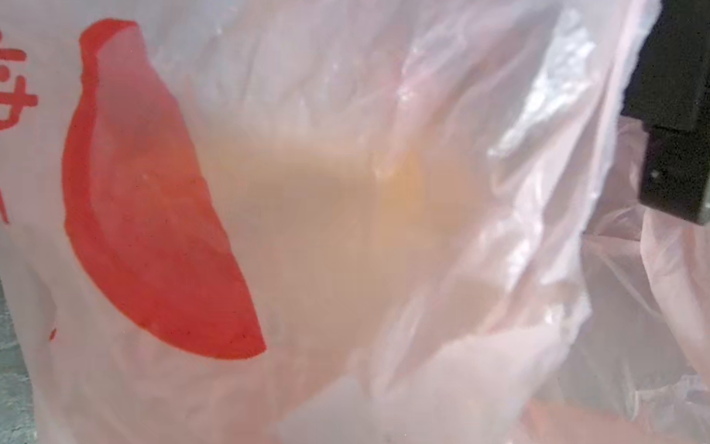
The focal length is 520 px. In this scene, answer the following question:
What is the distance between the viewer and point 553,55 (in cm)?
5.6

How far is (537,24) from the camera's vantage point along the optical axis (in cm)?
5.5

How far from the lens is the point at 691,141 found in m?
0.091

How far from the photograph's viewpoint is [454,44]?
0.057 m

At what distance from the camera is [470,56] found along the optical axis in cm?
5.7

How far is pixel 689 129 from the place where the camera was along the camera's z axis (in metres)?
0.090
